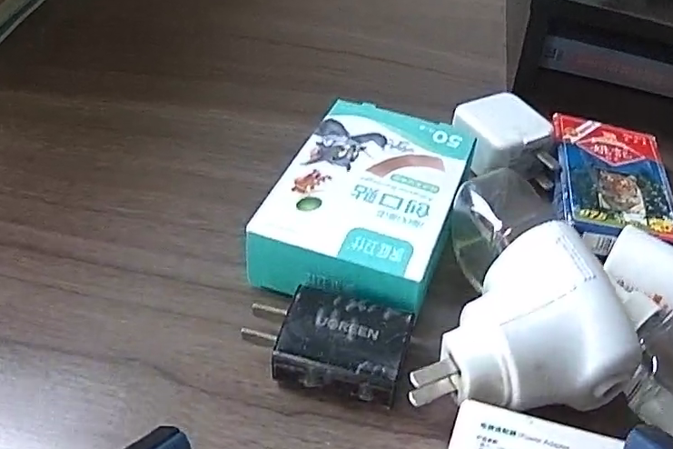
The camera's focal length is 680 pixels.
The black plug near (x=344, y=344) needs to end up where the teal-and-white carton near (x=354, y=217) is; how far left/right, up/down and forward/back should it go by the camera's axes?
right 0.1 cm, up 4.6 cm and forward 2.8 cm

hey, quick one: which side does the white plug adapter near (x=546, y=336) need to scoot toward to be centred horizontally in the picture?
left

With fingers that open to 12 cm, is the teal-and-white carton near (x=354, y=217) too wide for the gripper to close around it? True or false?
false

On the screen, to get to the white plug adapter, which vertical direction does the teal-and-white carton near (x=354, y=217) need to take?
down

